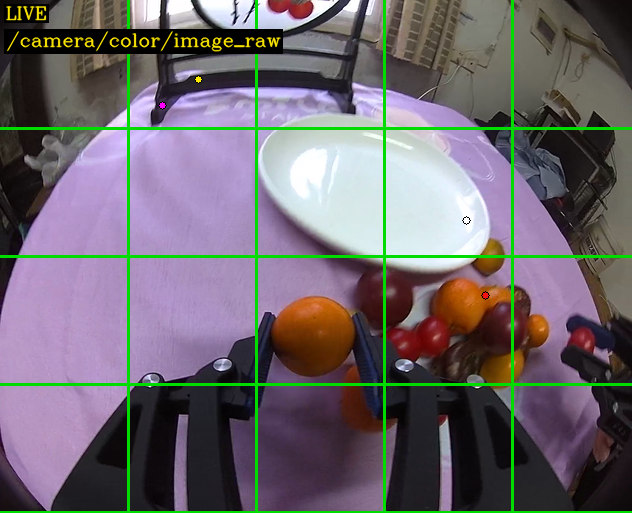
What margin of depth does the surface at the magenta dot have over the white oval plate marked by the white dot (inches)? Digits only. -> 2.8
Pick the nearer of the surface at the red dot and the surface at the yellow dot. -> surface at the red dot
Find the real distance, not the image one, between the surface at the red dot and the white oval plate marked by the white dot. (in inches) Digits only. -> 4.4
